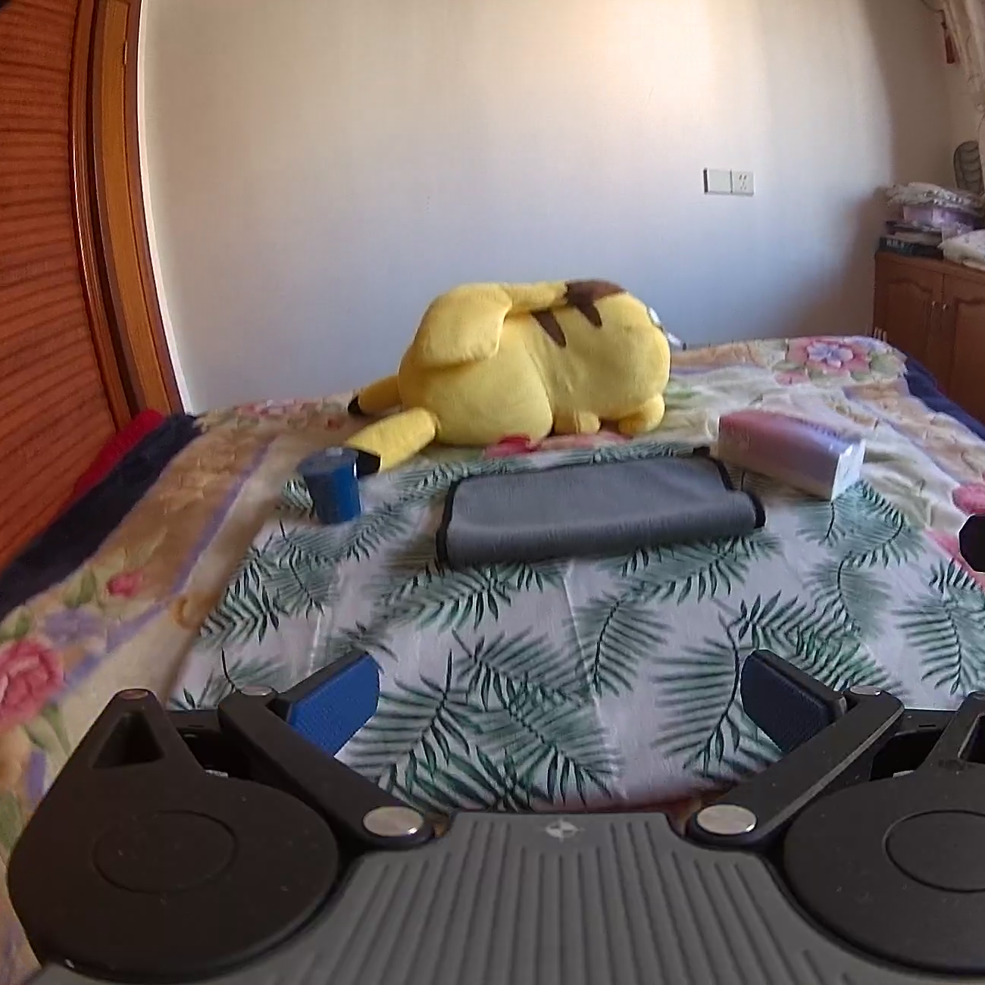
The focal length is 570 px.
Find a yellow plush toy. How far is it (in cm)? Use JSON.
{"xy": [564, 357], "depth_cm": 75.1}
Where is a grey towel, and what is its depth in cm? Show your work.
Pixel: (615, 508)
Edges: (441, 523), (749, 496)
Apparent size = √((749 − 441)² + (523 − 496)²) = 309 px
True size ≈ 29.0 cm
Depth = focal length × true size ÷ apparent size = 570 × 29.0 ÷ 309 = 53.5 cm
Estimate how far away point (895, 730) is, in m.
0.080
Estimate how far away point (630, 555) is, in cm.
48.8
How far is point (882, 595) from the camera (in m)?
0.413
